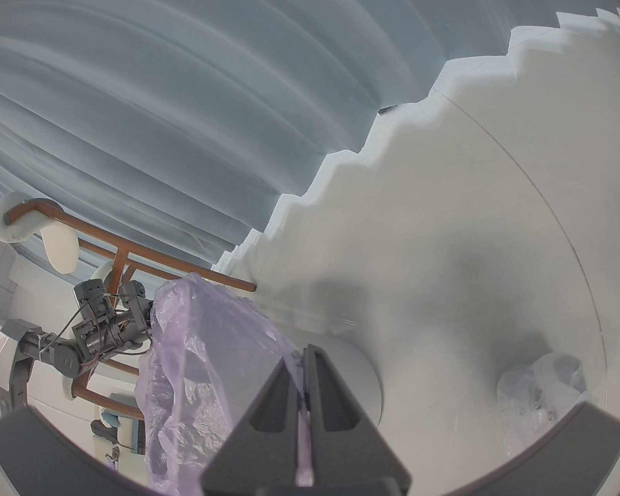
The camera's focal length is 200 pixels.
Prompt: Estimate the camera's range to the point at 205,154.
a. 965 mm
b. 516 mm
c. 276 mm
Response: b

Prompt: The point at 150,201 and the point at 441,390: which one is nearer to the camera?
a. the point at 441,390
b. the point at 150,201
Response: a

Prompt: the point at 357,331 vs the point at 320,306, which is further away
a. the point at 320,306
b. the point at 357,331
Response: a

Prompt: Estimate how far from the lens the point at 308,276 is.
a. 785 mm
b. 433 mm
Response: b

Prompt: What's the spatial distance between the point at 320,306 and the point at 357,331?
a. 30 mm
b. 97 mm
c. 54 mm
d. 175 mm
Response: b

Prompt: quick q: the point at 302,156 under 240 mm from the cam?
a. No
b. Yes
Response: a

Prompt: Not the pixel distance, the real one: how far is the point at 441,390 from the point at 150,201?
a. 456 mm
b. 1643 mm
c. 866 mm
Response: c

